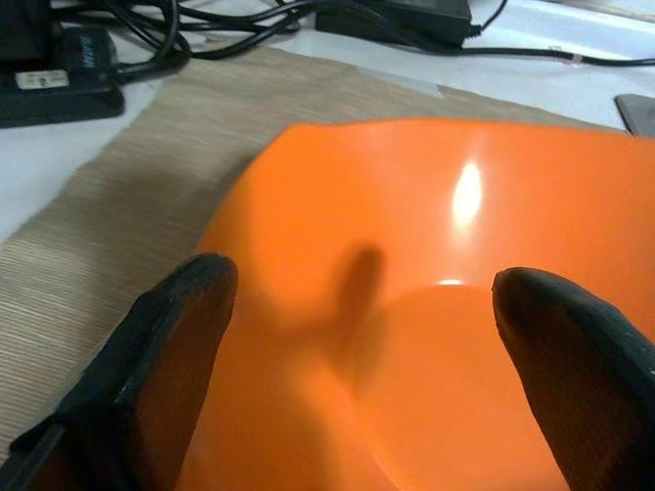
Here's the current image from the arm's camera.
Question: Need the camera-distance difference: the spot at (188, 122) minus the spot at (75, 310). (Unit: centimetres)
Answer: by 9.4 cm

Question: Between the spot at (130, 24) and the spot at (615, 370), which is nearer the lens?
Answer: the spot at (615, 370)

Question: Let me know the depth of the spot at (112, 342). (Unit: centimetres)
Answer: That's 6.5 cm.

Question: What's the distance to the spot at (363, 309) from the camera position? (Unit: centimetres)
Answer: Close to 16.4 cm.

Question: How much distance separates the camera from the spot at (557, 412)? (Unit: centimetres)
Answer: About 7.6 cm from the camera.

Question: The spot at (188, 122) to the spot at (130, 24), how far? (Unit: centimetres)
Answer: That's roughly 10.2 cm.

